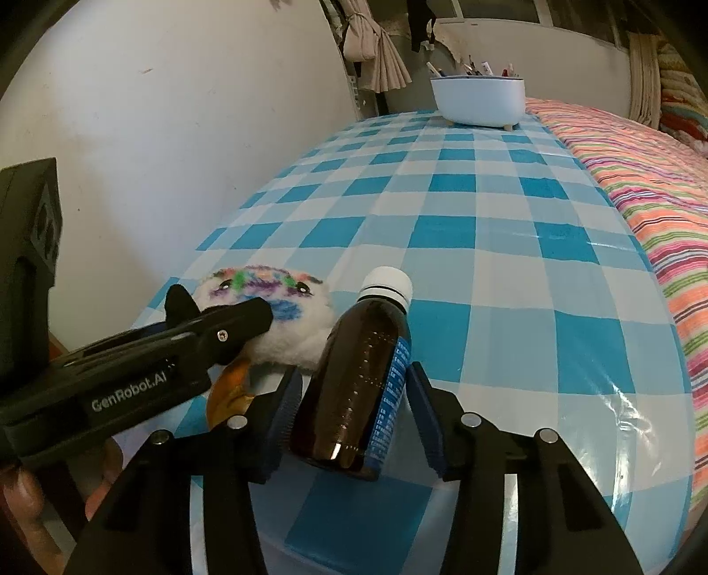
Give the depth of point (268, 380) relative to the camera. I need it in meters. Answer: Approx. 0.165 m.
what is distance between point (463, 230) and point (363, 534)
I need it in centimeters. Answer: Approx. 23.2 cm.
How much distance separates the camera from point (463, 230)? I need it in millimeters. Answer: Approx. 220 mm.
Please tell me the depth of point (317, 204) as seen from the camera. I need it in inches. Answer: Approx. 13.3 in.
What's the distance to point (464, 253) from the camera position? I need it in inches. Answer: Approx. 7.8 in.
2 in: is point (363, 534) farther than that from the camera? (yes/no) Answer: Yes.
